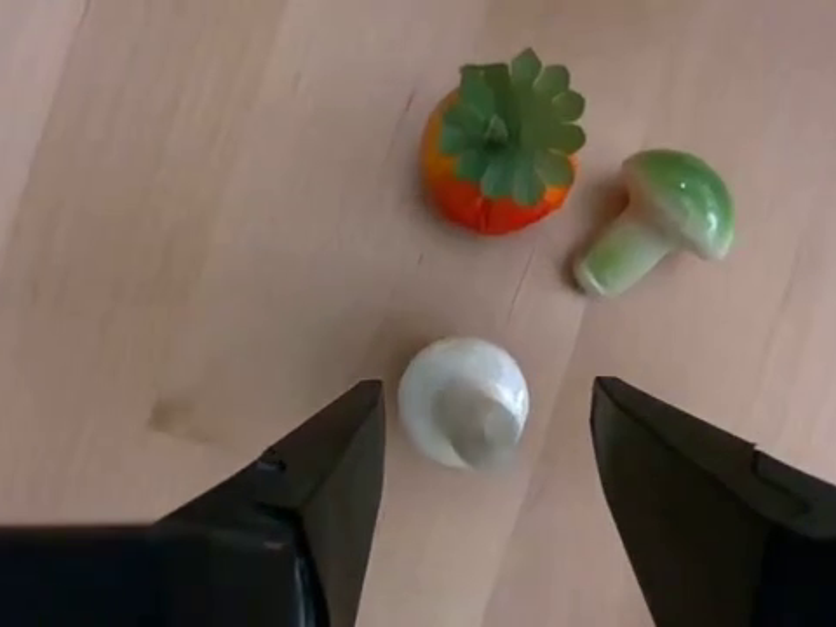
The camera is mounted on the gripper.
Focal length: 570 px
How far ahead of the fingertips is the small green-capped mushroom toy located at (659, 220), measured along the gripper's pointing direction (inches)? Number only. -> 1.0
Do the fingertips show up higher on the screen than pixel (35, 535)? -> yes
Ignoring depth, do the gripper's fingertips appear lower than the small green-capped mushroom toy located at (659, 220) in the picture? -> yes
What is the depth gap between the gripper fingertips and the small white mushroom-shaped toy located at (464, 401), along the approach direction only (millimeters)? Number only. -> 12
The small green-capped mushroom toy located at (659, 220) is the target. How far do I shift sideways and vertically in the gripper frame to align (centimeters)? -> 4.0 right and 3.2 up
